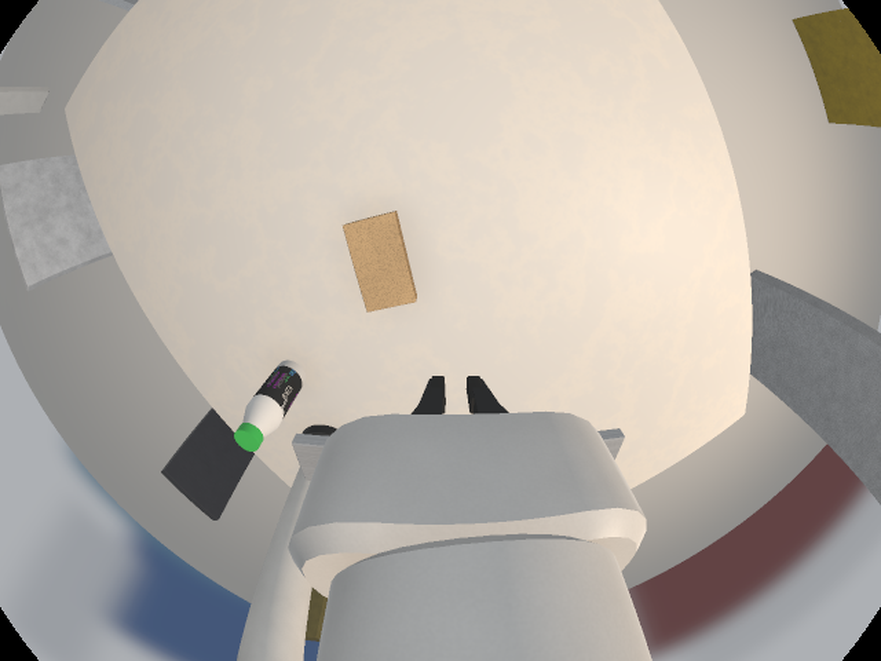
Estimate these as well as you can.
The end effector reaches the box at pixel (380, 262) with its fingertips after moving 0.066 m left, 0.020 m up and 0.190 m forward.
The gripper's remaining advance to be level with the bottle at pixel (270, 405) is 0.124 m.
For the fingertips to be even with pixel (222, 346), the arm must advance 0.215 m.
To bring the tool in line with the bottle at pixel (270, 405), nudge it left.
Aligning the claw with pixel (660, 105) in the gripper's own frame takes 0.261 m right and 0.230 m up.
